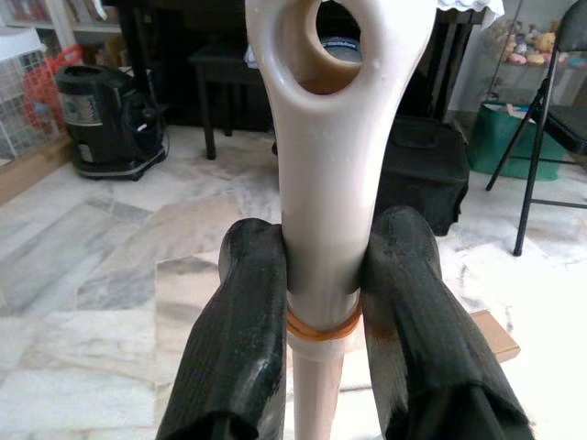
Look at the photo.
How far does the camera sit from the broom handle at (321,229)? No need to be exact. ~79 millimeters
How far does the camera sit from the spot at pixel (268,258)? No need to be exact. ~74 millimeters
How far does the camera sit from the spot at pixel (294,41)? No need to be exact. ~67 millimeters
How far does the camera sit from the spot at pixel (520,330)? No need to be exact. ~977 millimeters
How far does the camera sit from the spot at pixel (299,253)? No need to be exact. ~86 millimeters
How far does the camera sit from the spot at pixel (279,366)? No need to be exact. ~62 millimeters
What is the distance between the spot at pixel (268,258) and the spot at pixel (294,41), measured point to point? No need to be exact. ~41 millimeters
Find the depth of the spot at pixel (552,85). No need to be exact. ~1128 millimeters
